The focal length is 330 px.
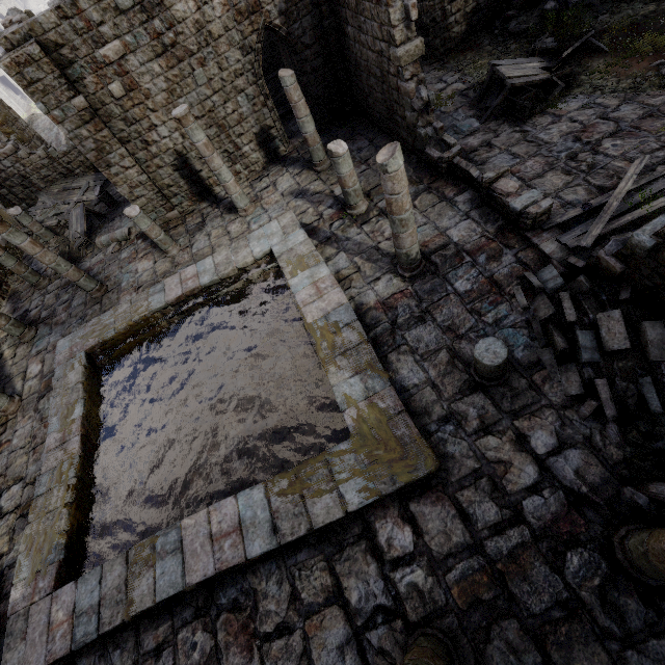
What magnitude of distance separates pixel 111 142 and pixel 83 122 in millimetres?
925

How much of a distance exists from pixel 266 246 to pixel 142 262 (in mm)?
6357

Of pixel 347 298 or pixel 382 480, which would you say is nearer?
pixel 382 480

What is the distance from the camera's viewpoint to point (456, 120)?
1195 centimetres

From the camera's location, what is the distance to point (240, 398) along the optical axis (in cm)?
899

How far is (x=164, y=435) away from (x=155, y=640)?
4.38 meters

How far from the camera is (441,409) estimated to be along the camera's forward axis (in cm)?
691

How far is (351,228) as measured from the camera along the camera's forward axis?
10.7 m

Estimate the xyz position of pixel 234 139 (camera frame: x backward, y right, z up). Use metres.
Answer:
(-13.93, -4.11, 8.07)

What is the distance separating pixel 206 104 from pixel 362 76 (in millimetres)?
5975

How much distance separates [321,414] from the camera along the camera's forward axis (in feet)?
26.2

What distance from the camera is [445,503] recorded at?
603 centimetres

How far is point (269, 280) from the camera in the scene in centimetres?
1119

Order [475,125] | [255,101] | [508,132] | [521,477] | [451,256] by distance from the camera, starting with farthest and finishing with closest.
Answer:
[255,101] → [475,125] → [508,132] → [451,256] → [521,477]

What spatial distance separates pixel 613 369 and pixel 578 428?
1243 millimetres

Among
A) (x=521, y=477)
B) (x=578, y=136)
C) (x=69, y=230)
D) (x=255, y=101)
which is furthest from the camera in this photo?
(x=69, y=230)

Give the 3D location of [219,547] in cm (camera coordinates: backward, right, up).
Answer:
(-649, -220, -419)

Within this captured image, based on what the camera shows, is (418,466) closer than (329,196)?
Yes

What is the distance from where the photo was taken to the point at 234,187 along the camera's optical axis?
12320 mm

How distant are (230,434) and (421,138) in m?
10.5

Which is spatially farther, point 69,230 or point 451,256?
point 69,230

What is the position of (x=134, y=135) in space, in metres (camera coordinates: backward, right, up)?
(-12.57, -7.48, 7.44)

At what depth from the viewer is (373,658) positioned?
5.25 metres
